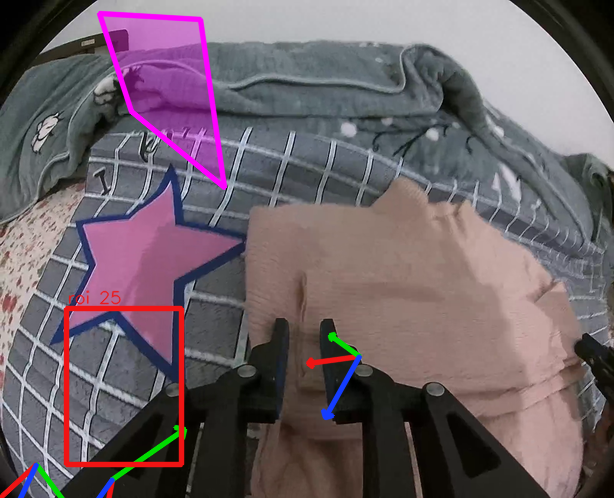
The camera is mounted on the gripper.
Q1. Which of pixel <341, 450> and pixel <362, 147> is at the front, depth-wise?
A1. Pixel <341, 450>

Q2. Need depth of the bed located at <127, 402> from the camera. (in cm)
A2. 8.6 centimeters

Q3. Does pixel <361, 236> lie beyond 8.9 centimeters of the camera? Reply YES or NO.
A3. YES

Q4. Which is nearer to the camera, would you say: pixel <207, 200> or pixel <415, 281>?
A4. Pixel <415, 281>

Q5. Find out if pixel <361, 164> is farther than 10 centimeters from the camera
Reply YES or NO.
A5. YES

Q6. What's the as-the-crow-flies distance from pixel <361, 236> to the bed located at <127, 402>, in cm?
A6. 20.1 centimeters

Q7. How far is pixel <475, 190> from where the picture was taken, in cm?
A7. 24.0 centimeters

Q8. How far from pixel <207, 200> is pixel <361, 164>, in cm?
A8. 15.6 centimeters

